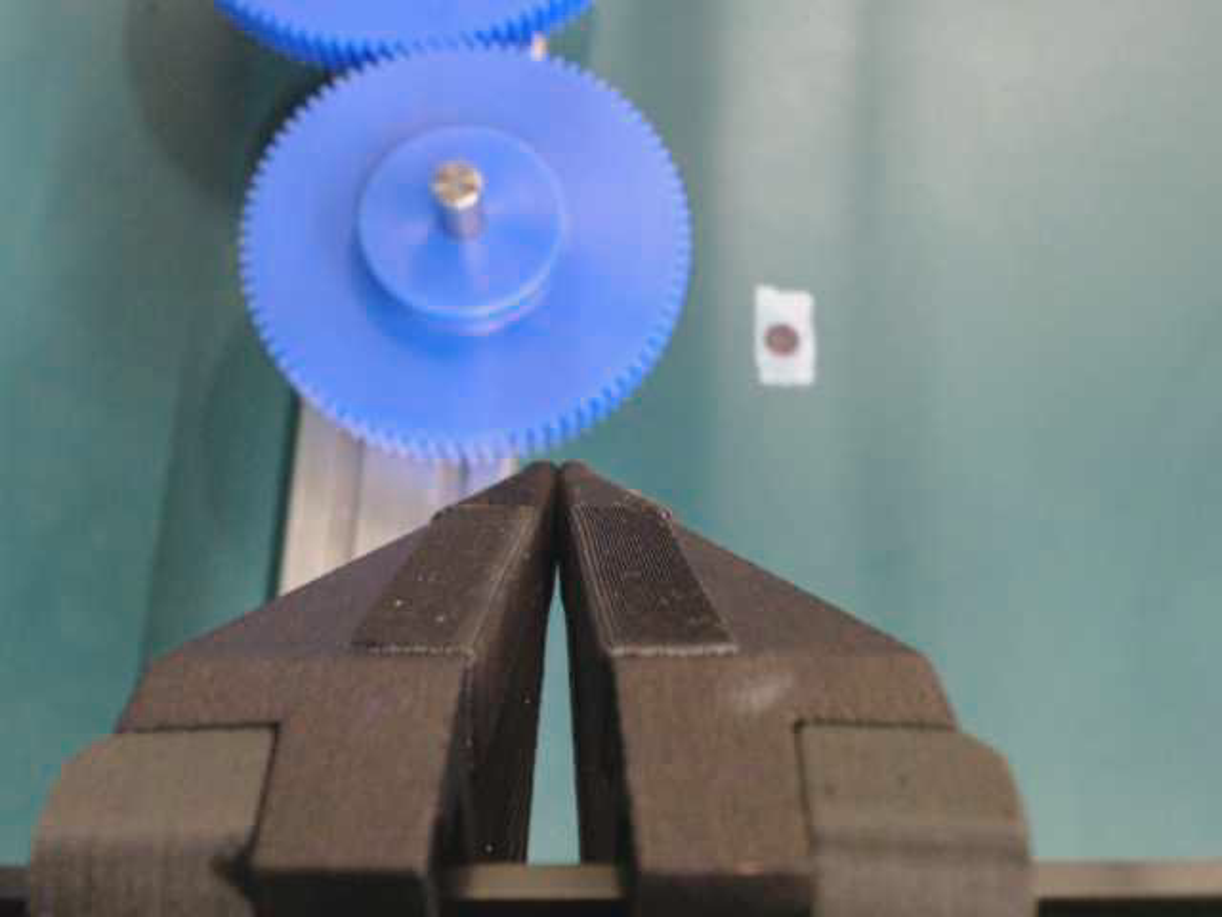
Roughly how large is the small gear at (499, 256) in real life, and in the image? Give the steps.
Actual size ≈ 12.3 cm
Endpoints: (241, 256), (690, 256)
Size in pixels = 690 − 241 = 449 px
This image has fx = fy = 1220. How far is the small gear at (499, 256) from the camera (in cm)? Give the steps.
Distance = focal length × actual size ÷ size in pixels = 1220 × 12.3 ÷ 449 = 33.4 cm
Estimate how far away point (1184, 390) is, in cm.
38.2
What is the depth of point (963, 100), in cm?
41.3
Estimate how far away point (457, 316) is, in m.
0.317
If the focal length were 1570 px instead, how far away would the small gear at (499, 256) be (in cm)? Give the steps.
Distance = focal length × actual size ÷ size in pixels = 1570 × 12.3 ÷ 449 = 43.0 cm
